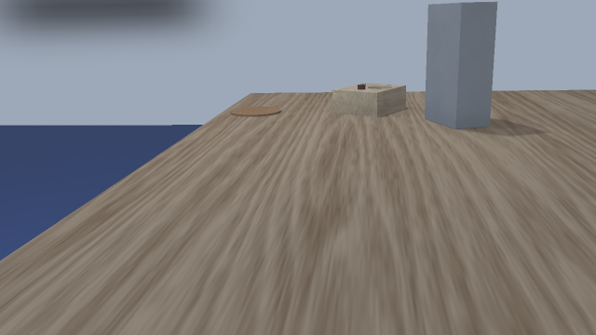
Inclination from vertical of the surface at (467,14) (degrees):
0
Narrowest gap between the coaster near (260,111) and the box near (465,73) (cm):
28.3
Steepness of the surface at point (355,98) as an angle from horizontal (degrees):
90
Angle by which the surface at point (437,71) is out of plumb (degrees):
0
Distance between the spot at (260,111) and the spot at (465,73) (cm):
40.9
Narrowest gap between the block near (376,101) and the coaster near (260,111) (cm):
10.4
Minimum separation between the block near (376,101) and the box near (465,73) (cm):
8.4
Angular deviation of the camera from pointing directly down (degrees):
75
